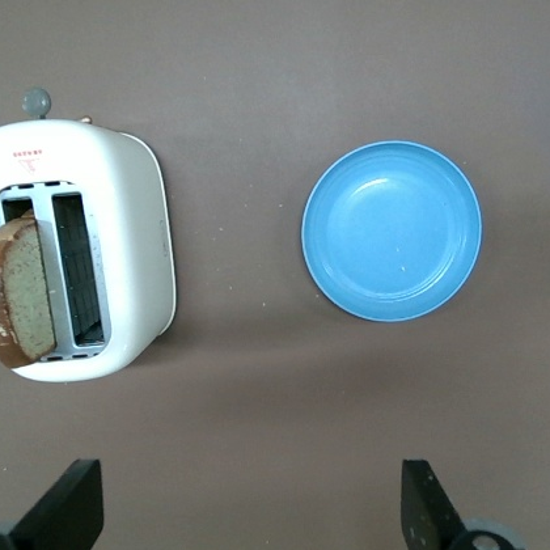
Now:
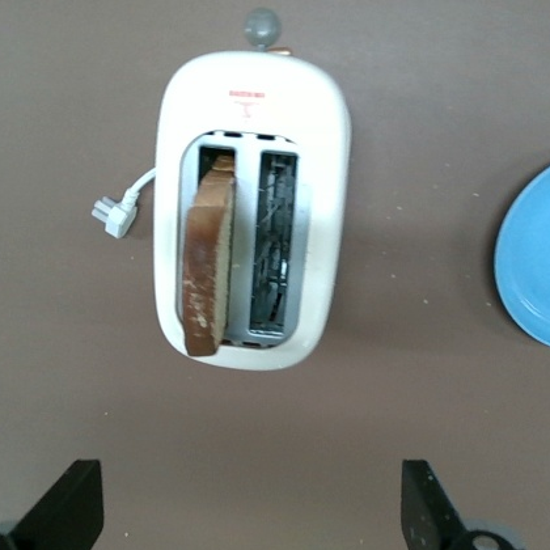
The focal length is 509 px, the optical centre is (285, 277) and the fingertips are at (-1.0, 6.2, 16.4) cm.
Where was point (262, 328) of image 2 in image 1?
[90, 341]
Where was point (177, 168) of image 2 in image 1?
out of view
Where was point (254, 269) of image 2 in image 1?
[71, 292]
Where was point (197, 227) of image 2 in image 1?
out of view
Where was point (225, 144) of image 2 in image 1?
[22, 195]
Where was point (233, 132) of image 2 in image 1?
[25, 185]
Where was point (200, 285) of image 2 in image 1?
out of view
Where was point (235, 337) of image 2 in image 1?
[64, 352]
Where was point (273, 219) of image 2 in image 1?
[81, 250]
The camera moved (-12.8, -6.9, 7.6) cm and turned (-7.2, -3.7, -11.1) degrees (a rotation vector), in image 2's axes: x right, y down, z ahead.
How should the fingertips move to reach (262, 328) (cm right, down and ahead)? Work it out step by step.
Same point in image 1: (90, 341)
Lens distortion: small
With the camera's turn undone = (90, 341) rotated by (7.2, 3.7, 11.1) degrees = (125, 242)
Disparity in x = 125 − 262 = -137 px
Pixels from centre = 125 − 285 = -160 px
Depth = (focal length × move right − pixels from centre × move ahead) / disparity = (509 × (-12.8) − (-160) × 7.6) / (-137) = (-6515.2 − (-1216)) / (-137) = -5299.2 / (-137) = 38.7 cm
Right of the camera = (x − centre x) × depth / focal length = (262 − 285) × 38.7 / 509 = -1.7 cm
Down from the camera = (y − centre y) × depth / focal length = (328 − 277) × 38.7 / 509 = 3.9 cm
Offset = (right, down, depth) − fingertips = (-1.7, 3.9, 38.7) − (-1.0, 6.2, 16.4) = (-0.7, -2.3, 22.3) cm
Between the fingers? no
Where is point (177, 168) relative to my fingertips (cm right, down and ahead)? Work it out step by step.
Same point in image 1: out of view, so can't triangulate
Depth ≈ 33.8 cm
Right of the camera = (x − centre x) × depth / focal length = (177 − 285) × 33.8 / 509 = -7.2 cm
Down from the camera = (y − centre y) × depth / focal length = (168 − 277) × 33.8 / 509 = -7.2 cm
Offset = (right, down, depth) − fingertips = (-7.2, -7.2, 33.8) − (-1.0, 6.2, 16.4) = (-6.2, -13.4, 17.4) cm
Between the fingers? no
